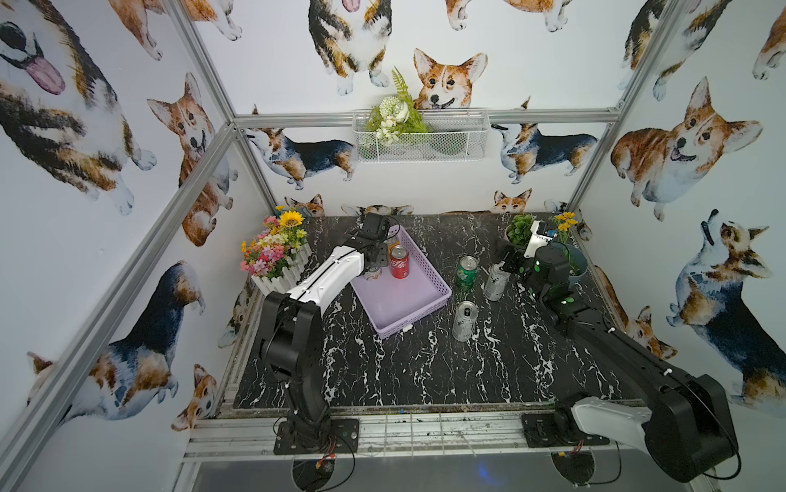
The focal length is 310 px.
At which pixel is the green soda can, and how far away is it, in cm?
(466, 274), 95.5 cm
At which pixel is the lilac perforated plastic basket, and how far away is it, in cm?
(396, 304), 106.4 cm
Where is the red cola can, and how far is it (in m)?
(400, 254), 0.975 m
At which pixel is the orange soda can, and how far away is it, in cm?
(392, 239), 101.3 cm
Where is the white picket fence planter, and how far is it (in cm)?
(294, 272), 100.3 cm
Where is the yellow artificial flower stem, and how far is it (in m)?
(564, 220), 0.965 m
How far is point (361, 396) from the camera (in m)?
0.82
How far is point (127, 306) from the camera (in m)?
0.55
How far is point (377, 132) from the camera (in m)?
0.83
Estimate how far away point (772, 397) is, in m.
0.57
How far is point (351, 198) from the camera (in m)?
1.20
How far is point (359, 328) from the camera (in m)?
0.94
